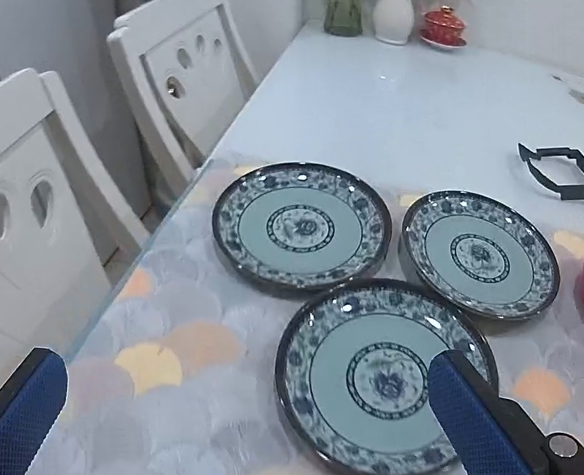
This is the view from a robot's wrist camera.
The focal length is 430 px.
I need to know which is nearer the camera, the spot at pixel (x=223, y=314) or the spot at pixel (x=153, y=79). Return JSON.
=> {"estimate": "spot at pixel (x=223, y=314)"}
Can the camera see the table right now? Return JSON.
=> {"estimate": true}
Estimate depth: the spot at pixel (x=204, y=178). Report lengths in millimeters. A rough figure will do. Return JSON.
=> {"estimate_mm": 474}
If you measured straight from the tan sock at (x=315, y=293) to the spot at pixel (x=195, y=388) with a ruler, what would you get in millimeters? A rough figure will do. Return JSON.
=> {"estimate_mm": null}
